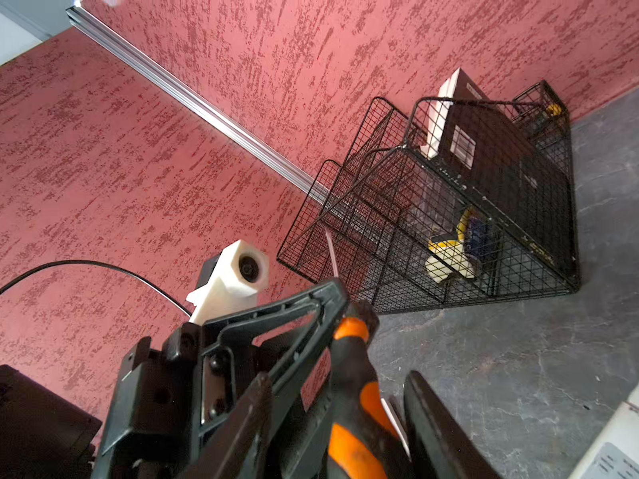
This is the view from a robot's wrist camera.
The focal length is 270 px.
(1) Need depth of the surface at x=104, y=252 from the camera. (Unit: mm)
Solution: 590
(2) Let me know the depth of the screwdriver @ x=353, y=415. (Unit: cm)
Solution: 8.7
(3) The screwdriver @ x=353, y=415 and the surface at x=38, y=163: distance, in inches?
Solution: 31.4
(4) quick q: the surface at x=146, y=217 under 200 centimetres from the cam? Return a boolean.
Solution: True
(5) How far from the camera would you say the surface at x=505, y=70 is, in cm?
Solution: 39.6
